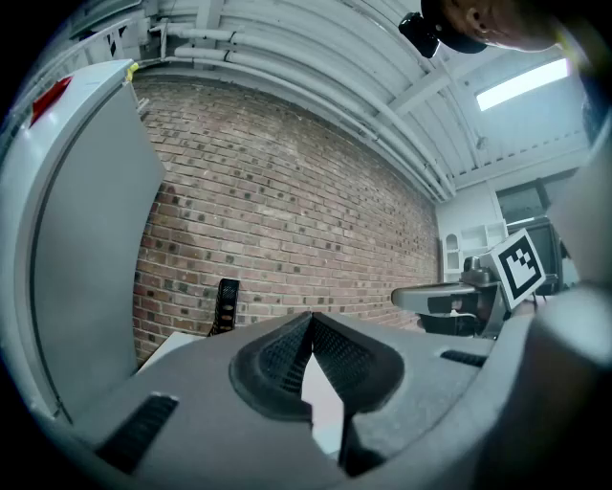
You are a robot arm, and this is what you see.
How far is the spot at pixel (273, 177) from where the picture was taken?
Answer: 82 cm
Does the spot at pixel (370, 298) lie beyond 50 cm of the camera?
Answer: yes
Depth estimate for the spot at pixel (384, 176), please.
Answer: 141 cm
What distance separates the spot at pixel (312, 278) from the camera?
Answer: 85 cm
